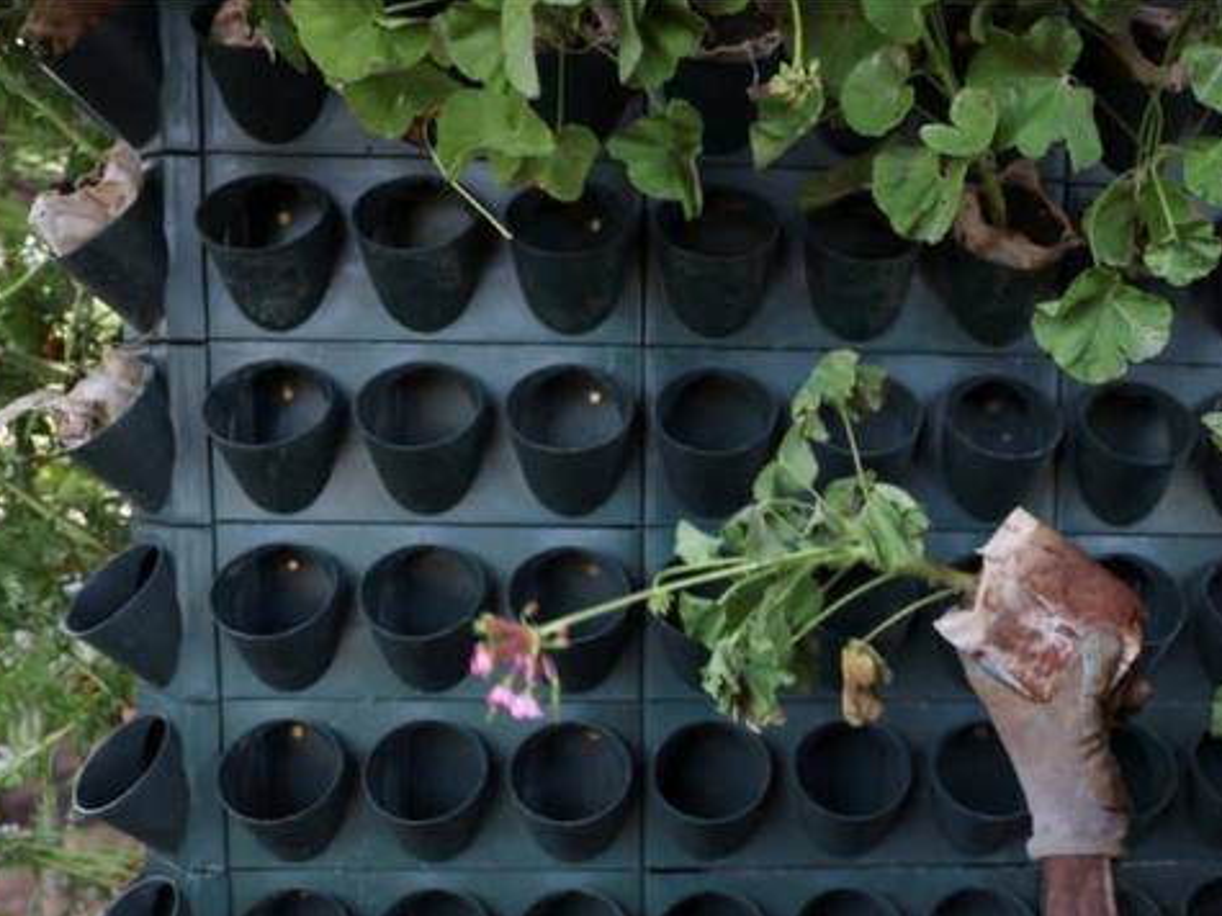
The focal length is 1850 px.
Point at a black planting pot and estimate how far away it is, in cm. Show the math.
Position in the image: (127, 258)
Endpoints: (119, 315), (147, 168)
Size in the image = sqrt((147 - 119)^2 + (315 - 168)^2) = 150 px
Actual size: about 10.9 cm
Depth = focal length * actual size / size in the image = 1850 * 10.9 / 150 = 134.4 cm
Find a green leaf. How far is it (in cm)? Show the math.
Position in the image: (1102, 325)
Endpoints: (1032, 333), (1169, 320)
Size in the image = sqrt((1169 - 1032)^2 + (333 - 320)^2) = 138 px
Actual size: about 9.2 cm
Depth = focal length * actual size / size in the image = 1850 * 9.2 / 138 = 123.3 cm
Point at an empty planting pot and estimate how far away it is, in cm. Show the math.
Position in the image: (271, 245)
Endpoints: (248, 176), (299, 322)
Size in the image = sqrt((299 - 248)^2 + (322 - 176)^2) = 155 px
Actual size: about 11.3 cm
Depth = focal length * actual size / size in the image = 1850 * 11.3 / 155 = 134.9 cm
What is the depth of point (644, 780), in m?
1.404
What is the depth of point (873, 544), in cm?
121.0
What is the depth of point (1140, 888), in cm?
144.6
